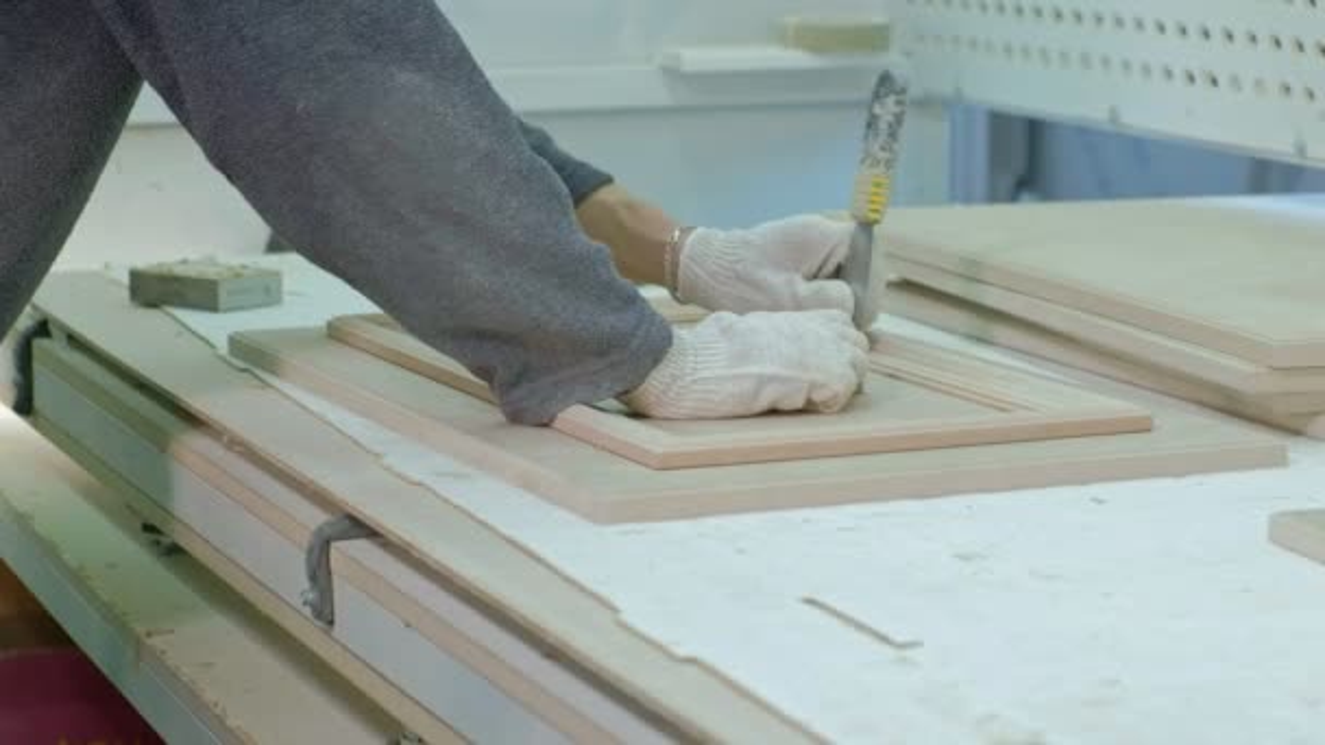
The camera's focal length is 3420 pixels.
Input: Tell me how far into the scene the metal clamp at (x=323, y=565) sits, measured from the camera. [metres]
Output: Approximately 2.09 m
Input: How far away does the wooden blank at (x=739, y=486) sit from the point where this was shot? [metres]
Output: Approximately 2.06 m
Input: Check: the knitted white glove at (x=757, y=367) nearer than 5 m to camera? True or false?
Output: True
